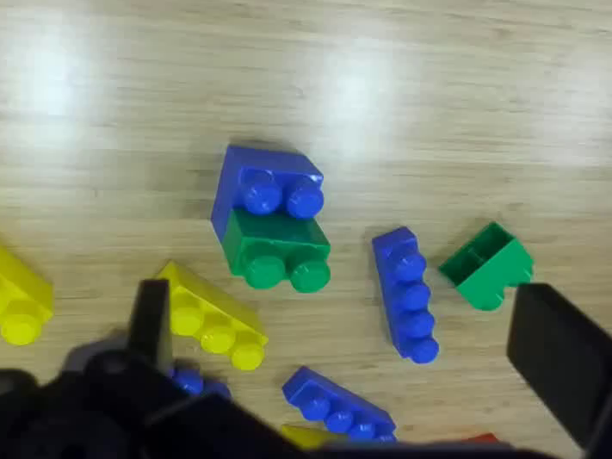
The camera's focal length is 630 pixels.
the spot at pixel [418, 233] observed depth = 55 cm
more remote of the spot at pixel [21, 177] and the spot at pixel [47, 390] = the spot at pixel [21, 177]
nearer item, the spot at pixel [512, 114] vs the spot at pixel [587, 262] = the spot at pixel [512, 114]
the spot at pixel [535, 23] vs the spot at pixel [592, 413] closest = the spot at pixel [592, 413]
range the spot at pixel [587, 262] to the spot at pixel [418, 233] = 19 cm
